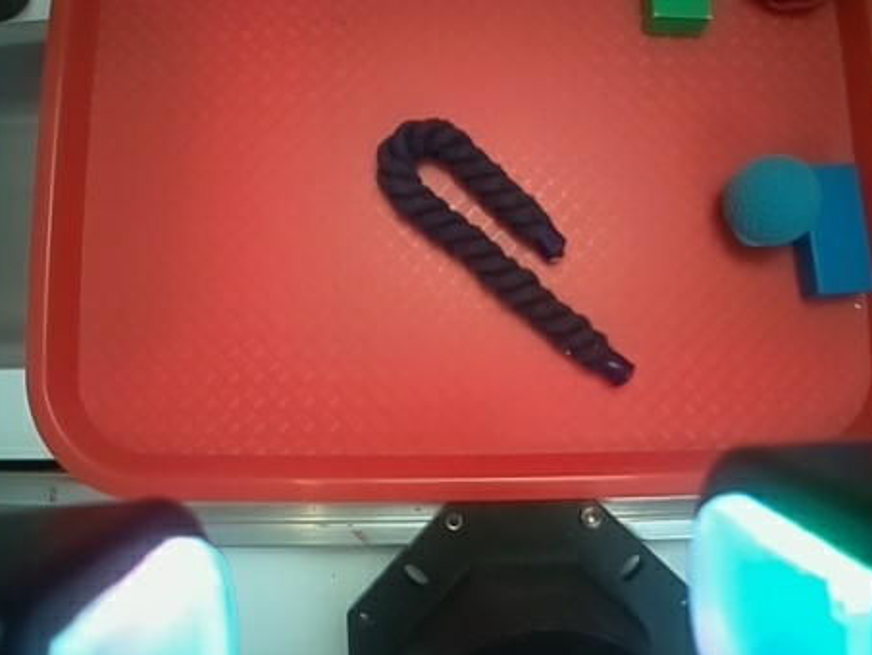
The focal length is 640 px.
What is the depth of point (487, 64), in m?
0.308
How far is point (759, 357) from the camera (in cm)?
29.8
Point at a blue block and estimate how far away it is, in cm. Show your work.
Pixel: (838, 232)
Edges: (821, 163), (840, 295)
Span in pixels = sqrt((840 - 821)**2 + (295 - 163)**2) = 133 px
True span ~ 6.2 cm
Distance from the camera = focal length * true span / span in pixels = 640 * 6.2 / 133 = 29.8 cm
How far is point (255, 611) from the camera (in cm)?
28.5
